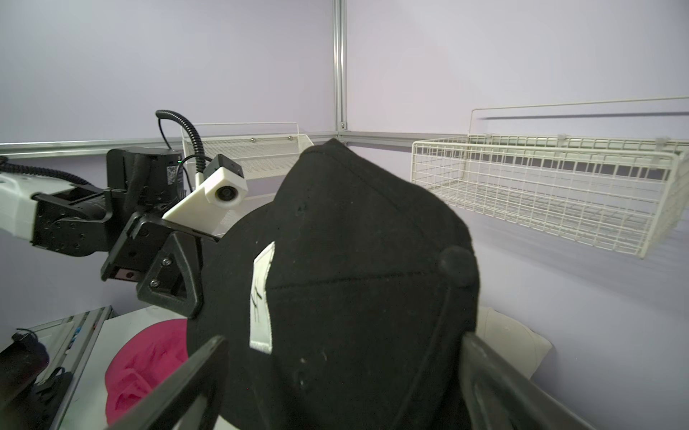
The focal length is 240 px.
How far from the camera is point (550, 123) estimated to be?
365mm

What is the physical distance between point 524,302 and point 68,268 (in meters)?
1.04

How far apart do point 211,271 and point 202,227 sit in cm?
7.8

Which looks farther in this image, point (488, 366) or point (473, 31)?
point (473, 31)

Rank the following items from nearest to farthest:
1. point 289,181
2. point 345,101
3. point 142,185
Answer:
point 289,181 → point 142,185 → point 345,101

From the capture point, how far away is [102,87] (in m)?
0.55

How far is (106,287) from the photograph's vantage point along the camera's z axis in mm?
651

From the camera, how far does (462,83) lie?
1.538ft

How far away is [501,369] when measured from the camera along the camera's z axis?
0.236 ft

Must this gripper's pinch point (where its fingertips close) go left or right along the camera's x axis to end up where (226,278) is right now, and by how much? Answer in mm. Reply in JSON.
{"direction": "left", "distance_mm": 89}

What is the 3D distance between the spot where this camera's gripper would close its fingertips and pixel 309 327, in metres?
0.02

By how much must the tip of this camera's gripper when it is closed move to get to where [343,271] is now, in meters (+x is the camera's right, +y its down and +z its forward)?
(0.001, -0.027, 0.005)

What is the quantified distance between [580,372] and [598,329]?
0.08m

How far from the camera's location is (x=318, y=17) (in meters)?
0.73

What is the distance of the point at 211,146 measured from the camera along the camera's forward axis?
65.9cm

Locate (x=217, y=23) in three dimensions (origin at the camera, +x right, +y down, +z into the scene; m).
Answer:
(-0.316, -0.446, 0.619)

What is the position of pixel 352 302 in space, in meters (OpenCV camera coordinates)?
(0.005, 0.035, 0.097)

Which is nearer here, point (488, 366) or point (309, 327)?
point (488, 366)

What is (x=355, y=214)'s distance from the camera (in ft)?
0.35

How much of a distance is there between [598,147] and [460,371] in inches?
15.55

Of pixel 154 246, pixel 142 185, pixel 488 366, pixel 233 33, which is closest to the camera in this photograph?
pixel 488 366

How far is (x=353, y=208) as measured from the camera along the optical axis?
0.11 m

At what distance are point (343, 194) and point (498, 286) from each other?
1.693ft

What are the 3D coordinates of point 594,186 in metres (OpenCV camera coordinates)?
(0.354, -0.031, 0.337)

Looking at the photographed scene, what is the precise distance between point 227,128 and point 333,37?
43.2cm

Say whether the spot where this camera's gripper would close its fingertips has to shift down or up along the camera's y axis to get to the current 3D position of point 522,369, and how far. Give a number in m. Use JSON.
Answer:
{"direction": "down", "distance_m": 0.199}
